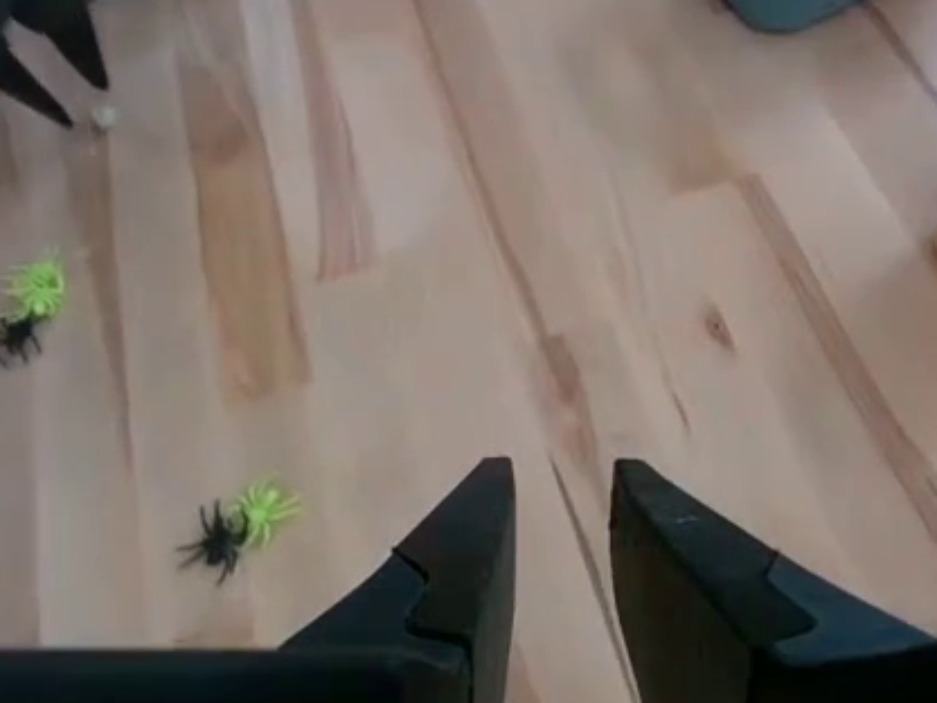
How far to the left or right of where the gripper is pointing is the tiny yellow-green plastic spider located at (39, 280)?
Left by 0.246 m.

Along the approach vector, what's the offset from the TCP to the tiny yellow-green plastic spider located at (39, 280)?
0.262 m.

